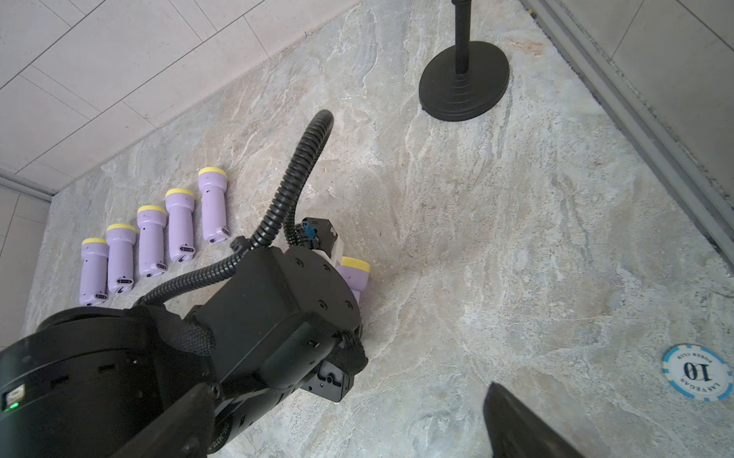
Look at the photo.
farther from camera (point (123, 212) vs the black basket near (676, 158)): Not visible.
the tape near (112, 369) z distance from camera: Can't see any tape.
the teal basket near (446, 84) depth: Teal basket not visible.
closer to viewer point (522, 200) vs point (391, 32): Point (522, 200).
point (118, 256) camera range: 0.468 metres.
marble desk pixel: (559, 233)
